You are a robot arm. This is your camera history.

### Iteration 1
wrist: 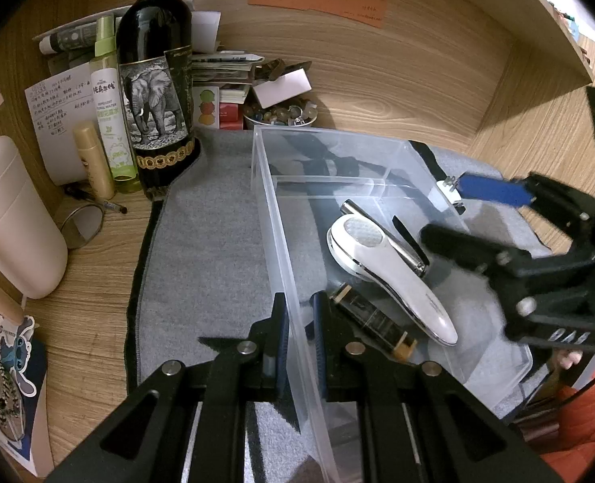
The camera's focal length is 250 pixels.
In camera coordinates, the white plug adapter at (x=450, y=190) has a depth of 28.4 centimeters.
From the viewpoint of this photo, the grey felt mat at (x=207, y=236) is 21.3 centimeters away.
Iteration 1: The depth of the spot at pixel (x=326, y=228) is 24.0 centimeters.
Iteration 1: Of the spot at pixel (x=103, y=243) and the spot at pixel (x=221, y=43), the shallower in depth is the spot at pixel (x=103, y=243).

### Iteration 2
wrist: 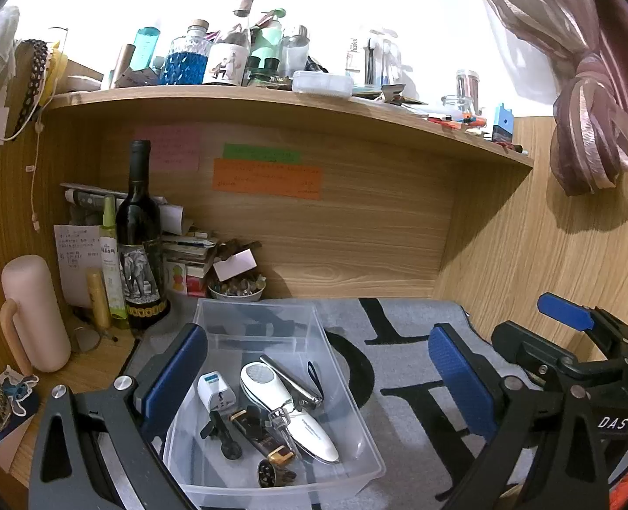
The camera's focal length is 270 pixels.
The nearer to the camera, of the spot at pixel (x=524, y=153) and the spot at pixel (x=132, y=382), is the spot at pixel (x=132, y=382).
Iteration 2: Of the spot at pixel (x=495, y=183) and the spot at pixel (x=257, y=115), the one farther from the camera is the spot at pixel (x=495, y=183).
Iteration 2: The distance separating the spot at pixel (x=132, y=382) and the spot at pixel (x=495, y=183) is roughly 57.4 centimeters.
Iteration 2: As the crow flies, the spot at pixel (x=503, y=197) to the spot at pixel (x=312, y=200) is 37.3 centimeters.
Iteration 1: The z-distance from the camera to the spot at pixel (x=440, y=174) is 35.8 centimeters.
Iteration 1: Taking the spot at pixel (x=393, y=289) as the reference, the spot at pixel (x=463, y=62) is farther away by 11.7 centimeters.
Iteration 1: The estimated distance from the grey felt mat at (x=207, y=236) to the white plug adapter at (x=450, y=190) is 30.4 centimeters.
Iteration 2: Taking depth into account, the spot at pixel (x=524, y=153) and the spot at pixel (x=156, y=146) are 66.0 centimeters apart.
